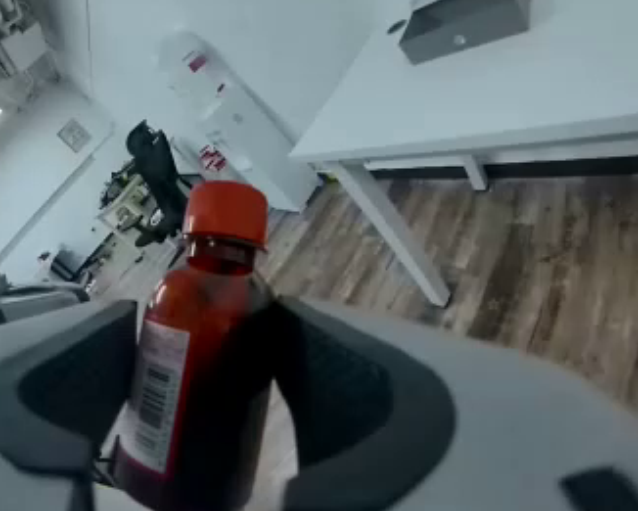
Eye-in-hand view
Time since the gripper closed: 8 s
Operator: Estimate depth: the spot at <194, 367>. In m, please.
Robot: About 0.08 m
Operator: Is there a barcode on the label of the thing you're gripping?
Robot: Yes, there is.
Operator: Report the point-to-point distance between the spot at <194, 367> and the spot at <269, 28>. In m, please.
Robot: About 1.26 m
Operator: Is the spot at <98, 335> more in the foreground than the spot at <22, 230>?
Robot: Yes
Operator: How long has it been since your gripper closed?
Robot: It has been 8 seconds since my gripper closed.
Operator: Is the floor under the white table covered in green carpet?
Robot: No, it looks like wood planks.
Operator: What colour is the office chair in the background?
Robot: Black.
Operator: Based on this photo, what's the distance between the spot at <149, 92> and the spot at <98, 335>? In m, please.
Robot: About 2.60 m
